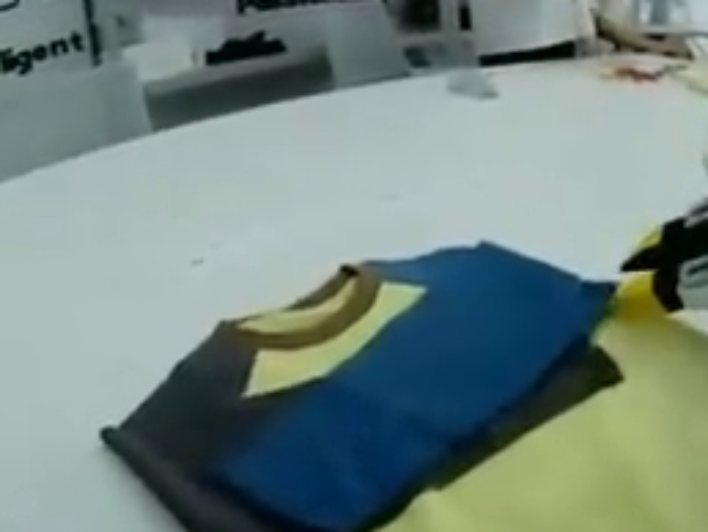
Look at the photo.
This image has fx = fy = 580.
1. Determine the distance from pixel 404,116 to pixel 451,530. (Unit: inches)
31.7 in
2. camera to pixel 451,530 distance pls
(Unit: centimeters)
25.7 cm
